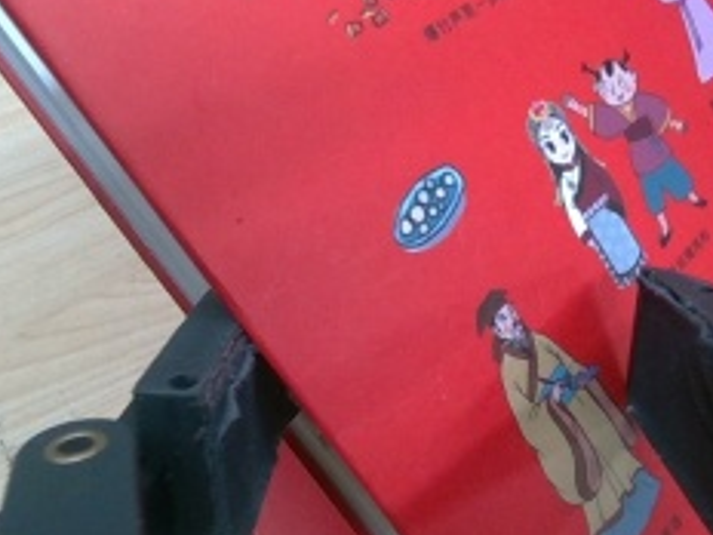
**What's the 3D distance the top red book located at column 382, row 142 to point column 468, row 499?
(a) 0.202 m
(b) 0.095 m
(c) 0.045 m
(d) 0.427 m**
(c) 0.045 m

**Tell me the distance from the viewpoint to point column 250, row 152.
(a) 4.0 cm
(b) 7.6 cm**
(b) 7.6 cm

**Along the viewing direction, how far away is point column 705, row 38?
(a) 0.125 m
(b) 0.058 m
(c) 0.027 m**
(a) 0.125 m

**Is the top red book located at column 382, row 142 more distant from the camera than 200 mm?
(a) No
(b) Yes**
(a) No

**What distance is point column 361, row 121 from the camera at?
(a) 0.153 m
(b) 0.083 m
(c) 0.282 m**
(b) 0.083 m

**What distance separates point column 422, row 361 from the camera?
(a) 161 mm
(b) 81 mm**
(b) 81 mm

